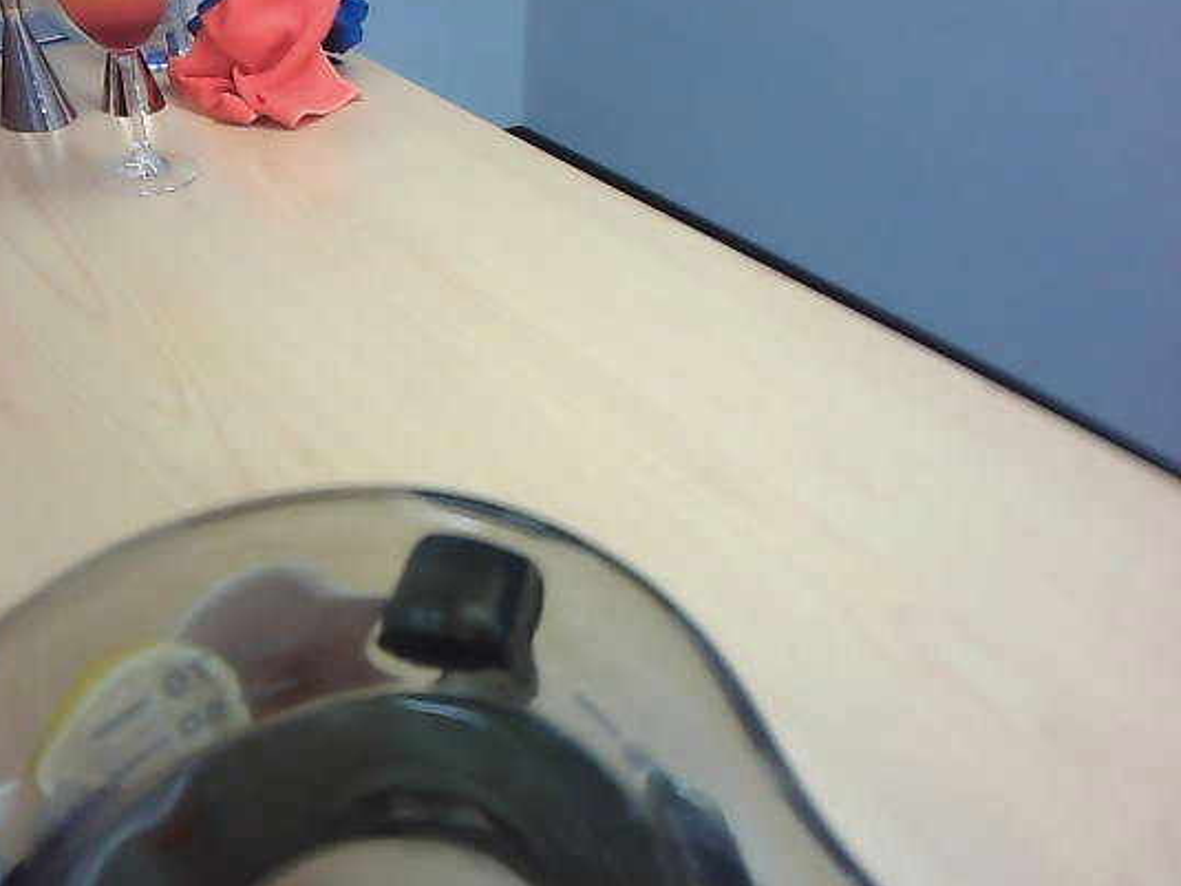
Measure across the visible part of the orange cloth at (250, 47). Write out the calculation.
Physical span ≈ 13.7 cm
Edges: (174, 59), (327, 36)
Apparent span = √((327 - 174)² + (59 - 36)²) = 155 px
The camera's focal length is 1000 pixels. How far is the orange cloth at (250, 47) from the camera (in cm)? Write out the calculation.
Depth = focal length × physical span / apparent span = 1000 × 13.7 / 155 = 88.4 cm
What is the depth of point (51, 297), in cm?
62.5
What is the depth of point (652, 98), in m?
2.28
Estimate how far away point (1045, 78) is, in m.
1.48
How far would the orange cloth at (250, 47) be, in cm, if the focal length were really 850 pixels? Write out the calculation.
Depth = focal length × physical span / apparent span = 850 × 13.7 / 155 = 75.1 cm
